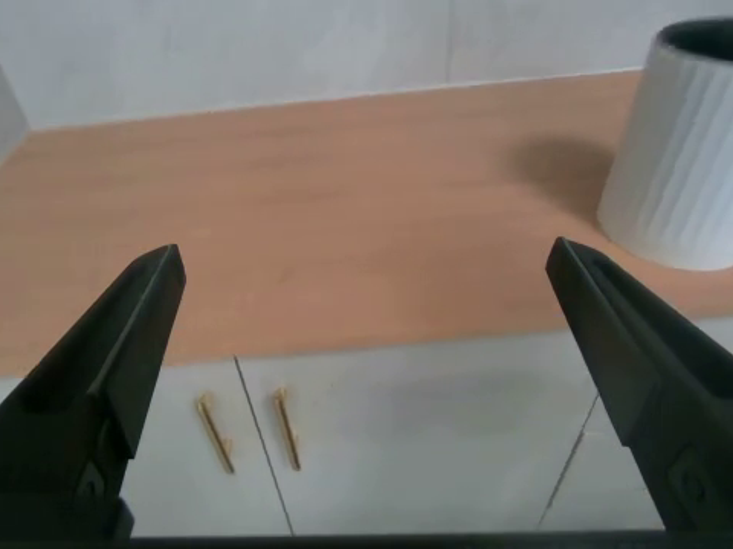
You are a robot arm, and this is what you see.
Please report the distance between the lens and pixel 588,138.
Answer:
That's 27.8 inches.
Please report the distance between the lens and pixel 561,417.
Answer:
That's 23.0 inches.
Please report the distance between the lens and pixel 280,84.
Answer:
That's 33.3 inches.
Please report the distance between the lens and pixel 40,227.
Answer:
That's 23.2 inches.
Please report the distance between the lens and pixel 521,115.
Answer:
That's 30.6 inches.
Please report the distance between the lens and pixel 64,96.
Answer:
That's 32.2 inches.
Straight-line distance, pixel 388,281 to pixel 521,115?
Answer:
Close to 17.3 inches.
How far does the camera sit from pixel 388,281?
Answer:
It's roughly 19.1 inches from the lens.
